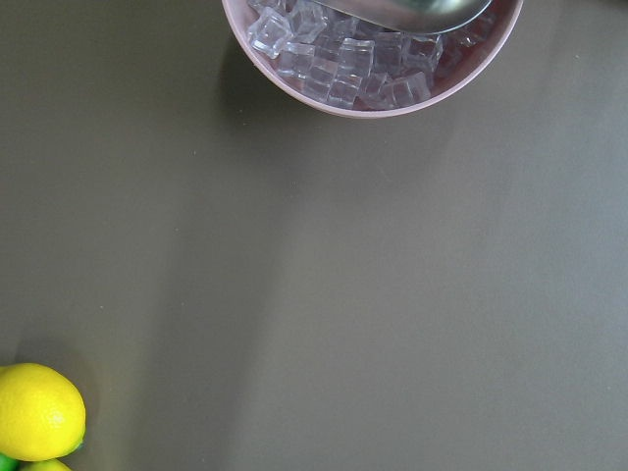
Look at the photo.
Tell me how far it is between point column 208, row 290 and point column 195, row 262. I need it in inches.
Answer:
1.1 in
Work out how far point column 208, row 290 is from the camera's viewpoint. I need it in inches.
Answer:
15.5 in
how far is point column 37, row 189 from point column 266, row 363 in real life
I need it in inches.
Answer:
9.8 in
